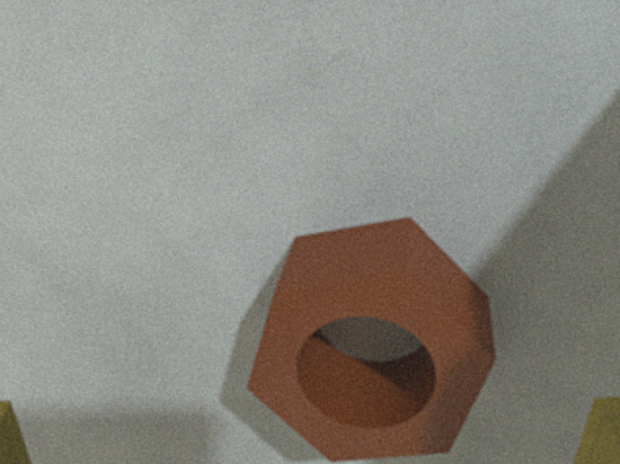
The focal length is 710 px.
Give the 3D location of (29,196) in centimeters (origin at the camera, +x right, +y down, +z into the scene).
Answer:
(-5.7, -0.7, 14.3)

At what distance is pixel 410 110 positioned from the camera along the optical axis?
4.84 inches

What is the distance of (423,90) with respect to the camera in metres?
0.121

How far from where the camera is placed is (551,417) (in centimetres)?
14.7

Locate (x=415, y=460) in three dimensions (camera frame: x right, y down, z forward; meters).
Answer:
(0.023, 0.051, 0.158)

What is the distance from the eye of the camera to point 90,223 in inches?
5.63

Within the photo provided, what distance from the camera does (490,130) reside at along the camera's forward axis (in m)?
0.122

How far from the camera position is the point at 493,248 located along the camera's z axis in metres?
0.132

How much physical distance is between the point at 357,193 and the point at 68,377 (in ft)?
0.270

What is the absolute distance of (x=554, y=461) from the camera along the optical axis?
0.152m

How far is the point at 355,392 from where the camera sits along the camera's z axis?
13.8 centimetres

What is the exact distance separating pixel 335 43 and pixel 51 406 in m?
0.110

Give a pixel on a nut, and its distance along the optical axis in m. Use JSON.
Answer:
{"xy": [374, 391], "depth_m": 0.139}
